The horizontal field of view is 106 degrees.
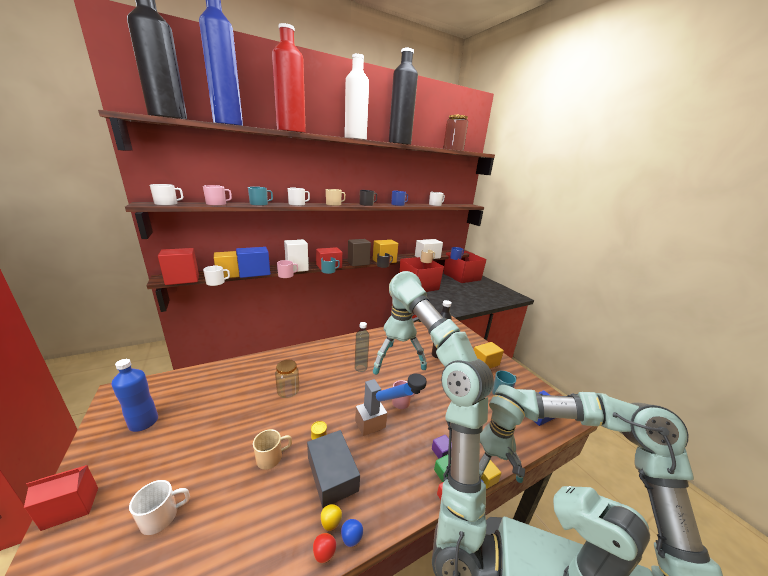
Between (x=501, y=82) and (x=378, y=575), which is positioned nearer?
(x=378, y=575)

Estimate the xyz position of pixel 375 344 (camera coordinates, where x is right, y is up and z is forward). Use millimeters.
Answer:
(-49, -325, 1671)

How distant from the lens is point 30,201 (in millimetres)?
2157

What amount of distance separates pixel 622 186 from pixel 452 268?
55.29 inches

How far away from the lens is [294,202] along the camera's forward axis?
2080 mm

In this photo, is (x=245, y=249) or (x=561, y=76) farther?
(x=561, y=76)

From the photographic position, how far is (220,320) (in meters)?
2.29

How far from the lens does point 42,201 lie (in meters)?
2.19

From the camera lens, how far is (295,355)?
5.009ft

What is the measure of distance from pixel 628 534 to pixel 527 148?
9.662 ft

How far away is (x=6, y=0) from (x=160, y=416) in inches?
109.31

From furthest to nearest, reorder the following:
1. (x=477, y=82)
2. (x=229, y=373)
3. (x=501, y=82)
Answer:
(x=477, y=82), (x=501, y=82), (x=229, y=373)

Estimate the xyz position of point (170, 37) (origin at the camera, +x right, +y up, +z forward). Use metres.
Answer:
(-1.089, 1.278, 1.482)

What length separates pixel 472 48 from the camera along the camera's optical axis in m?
3.08

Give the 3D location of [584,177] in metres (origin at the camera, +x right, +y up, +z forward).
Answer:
(1.576, 0.869, 2.283)

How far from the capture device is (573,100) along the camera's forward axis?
228.4 centimetres

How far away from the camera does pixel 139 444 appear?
1015 millimetres

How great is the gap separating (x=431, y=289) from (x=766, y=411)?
2.06 m

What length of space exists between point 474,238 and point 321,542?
3164 mm

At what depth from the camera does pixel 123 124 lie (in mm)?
1547

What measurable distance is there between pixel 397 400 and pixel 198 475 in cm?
72.7

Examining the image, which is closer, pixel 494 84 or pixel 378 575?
pixel 378 575

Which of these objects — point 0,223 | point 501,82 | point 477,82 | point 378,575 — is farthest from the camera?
point 477,82
